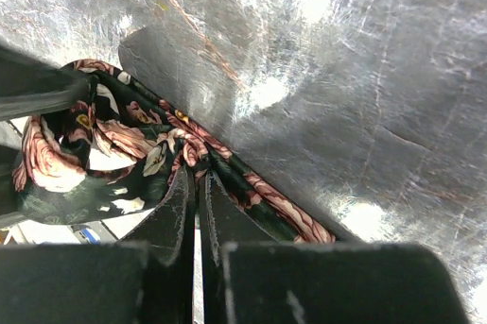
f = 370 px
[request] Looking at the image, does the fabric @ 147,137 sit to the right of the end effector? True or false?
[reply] false
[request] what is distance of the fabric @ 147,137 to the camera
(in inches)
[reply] 5.5 inches
